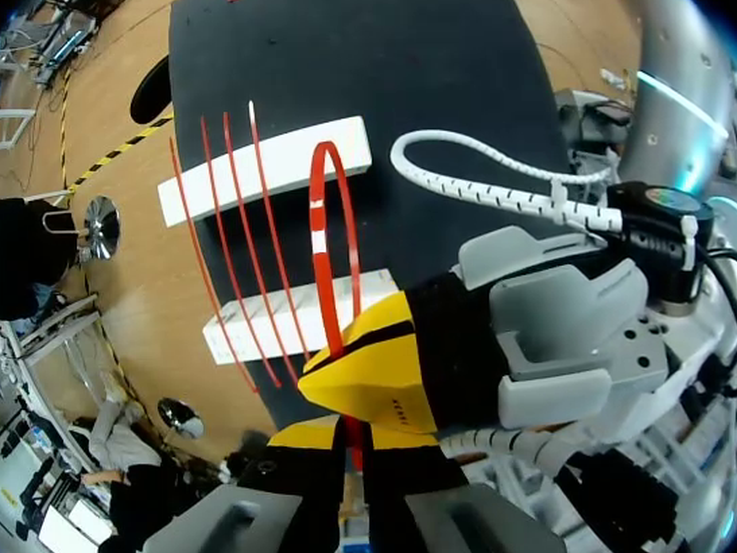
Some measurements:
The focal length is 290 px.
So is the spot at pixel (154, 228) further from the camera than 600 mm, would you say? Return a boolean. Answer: True
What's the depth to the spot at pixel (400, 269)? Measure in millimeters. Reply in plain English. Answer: Roughly 462 mm.
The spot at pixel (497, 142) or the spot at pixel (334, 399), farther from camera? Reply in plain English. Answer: The spot at pixel (497, 142) is the more distant one.
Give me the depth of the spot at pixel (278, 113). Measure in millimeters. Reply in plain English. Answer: Maybe 380 mm.
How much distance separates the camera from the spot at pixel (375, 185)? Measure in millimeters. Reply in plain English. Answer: 424 mm or so.
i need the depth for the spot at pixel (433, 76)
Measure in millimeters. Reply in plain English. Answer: 376 mm.
